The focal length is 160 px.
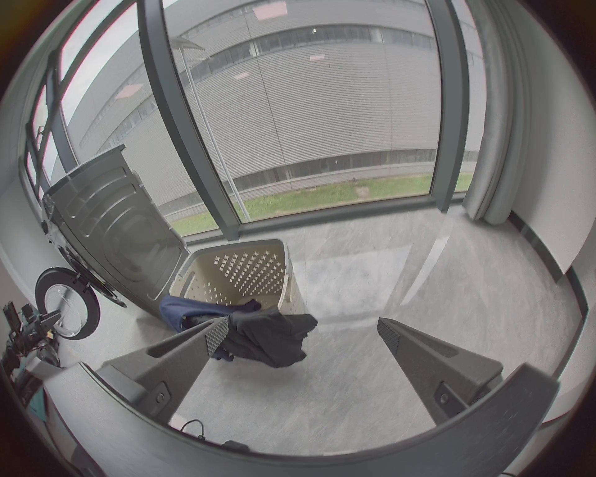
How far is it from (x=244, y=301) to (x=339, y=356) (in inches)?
18.97

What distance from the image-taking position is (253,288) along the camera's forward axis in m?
0.682

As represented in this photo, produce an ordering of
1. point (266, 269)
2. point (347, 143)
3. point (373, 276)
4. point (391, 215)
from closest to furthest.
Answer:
point (266, 269) → point (373, 276) → point (347, 143) → point (391, 215)

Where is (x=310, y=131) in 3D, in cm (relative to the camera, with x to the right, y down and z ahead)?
(6.7, -56.7, 76.1)

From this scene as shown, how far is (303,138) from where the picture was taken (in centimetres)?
79.0

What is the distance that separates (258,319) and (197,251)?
0.373m

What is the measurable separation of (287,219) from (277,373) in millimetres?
873

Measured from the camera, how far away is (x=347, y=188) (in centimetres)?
99.3

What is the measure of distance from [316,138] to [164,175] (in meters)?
1.024

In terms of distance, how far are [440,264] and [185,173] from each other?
5.089ft

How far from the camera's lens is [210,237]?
1.162m

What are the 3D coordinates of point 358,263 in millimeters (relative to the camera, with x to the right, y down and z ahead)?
(295, 124, 766)

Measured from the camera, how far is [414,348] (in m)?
0.061

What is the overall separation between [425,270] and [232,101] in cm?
126.8

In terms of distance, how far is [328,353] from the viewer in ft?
1.639

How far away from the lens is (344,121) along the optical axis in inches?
28.29

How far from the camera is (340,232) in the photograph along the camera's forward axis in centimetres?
96.3

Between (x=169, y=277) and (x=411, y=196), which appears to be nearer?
(x=169, y=277)

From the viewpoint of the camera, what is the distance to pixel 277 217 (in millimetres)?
1129

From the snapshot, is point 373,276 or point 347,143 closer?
point 373,276

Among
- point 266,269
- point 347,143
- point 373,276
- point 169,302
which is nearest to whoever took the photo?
point 169,302

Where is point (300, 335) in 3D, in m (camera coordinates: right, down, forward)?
(0.006, 0.241, 0.363)

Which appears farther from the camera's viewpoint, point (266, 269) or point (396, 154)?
point (396, 154)
